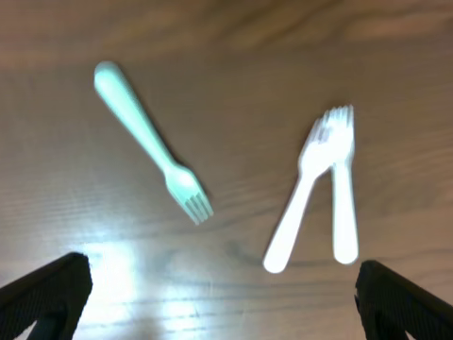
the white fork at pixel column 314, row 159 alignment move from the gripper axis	right by 8.7 cm; down by 4.1 cm
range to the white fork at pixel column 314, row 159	29.0 cm
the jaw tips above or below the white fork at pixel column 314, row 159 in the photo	below
